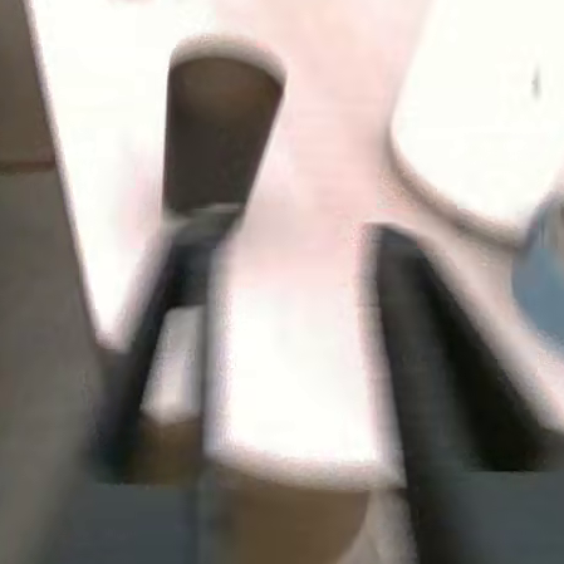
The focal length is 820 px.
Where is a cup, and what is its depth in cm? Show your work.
Pixel: (222, 126)
Endpoints: (167, 126), (271, 131)
Size in pixels = sqrt((271 - 167)^2 + (131 - 126)^2) = 104 px
True size ≈ 6.6 cm
Distance from the camera = focal length * true size / size in pixels = 820 * 6.6 / 104 = 52.0 cm
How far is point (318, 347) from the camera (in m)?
0.53
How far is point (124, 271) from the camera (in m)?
0.54
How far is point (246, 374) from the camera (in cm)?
49.9
